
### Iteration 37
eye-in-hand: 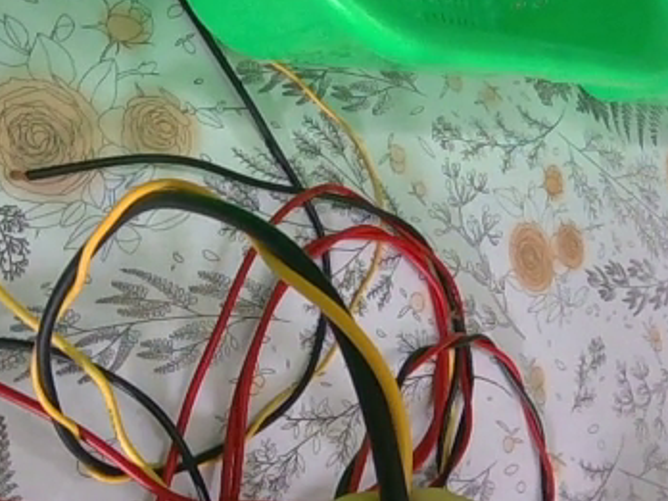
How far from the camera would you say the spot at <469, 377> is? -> About 13.5 inches.
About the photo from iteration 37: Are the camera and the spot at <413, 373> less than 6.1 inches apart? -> No.
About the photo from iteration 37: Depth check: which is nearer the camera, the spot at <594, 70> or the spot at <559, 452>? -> The spot at <594, 70>.

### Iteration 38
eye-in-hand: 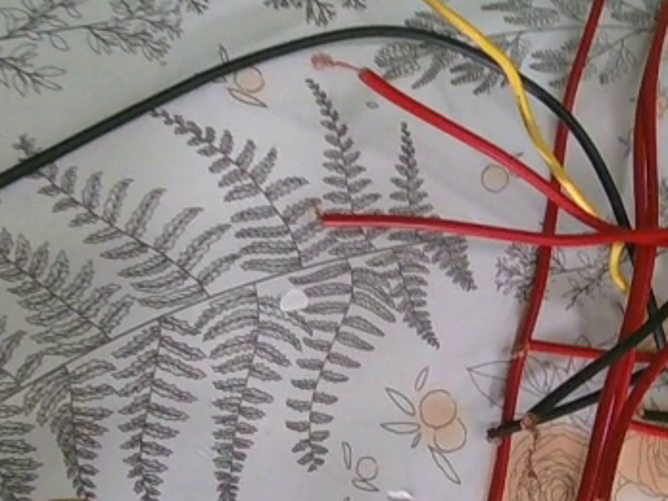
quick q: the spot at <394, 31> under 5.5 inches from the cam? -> No.

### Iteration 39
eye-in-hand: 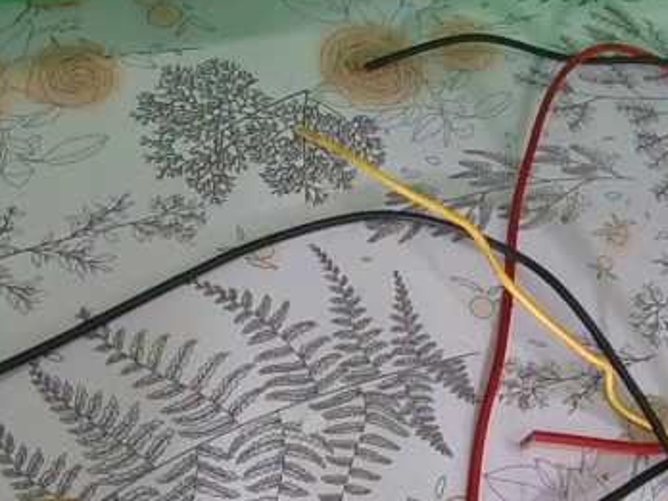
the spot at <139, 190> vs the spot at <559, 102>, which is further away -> The spot at <559, 102>.

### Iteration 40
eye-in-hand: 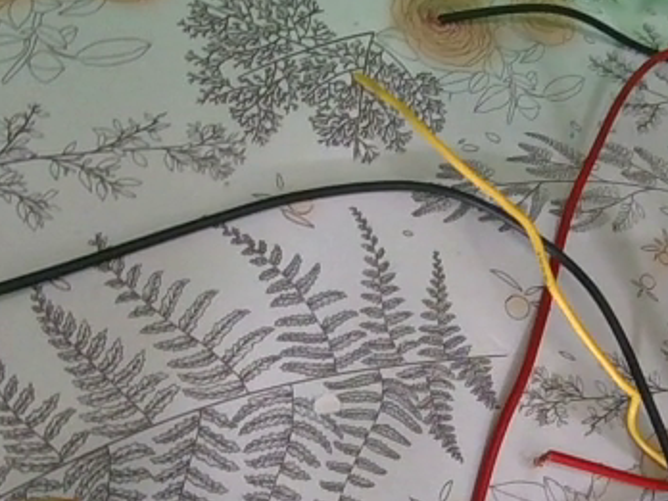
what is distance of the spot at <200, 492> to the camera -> About 7.3 inches.
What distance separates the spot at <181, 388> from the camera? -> About 7.5 inches.
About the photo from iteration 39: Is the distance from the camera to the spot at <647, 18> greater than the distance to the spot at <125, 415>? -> Yes.
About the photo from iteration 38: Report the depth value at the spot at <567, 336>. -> About 8.3 inches.
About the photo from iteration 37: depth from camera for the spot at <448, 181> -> About 14.6 inches.
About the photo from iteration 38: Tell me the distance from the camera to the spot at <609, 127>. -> About 8.8 inches.
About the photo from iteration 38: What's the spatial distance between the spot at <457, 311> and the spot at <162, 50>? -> About 4.0 inches.
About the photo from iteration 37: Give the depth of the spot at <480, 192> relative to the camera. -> About 15.2 inches.
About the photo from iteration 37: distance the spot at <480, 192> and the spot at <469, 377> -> About 3.9 inches.
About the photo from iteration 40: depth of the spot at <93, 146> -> About 8.1 inches.
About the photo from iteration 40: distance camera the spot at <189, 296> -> About 7.9 inches.
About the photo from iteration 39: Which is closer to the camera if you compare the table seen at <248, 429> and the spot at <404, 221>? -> The table seen at <248, 429>.
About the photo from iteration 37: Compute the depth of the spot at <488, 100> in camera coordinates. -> About 15.9 inches.
